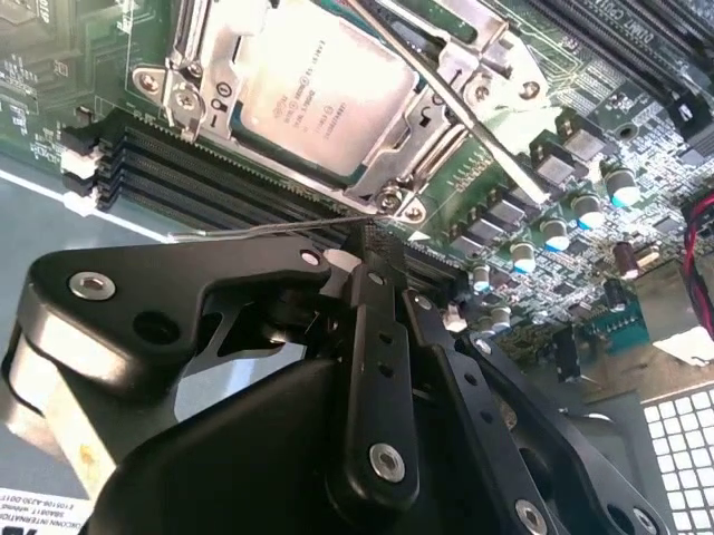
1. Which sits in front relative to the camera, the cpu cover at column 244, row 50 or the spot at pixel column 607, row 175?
The cpu cover at column 244, row 50.
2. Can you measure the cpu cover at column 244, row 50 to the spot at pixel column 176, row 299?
The distance is about 7.1 centimeters.
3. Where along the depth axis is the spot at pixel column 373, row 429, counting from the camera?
The depth is 6.7 centimeters.
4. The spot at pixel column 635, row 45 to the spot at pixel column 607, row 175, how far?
approx 4.0 centimeters
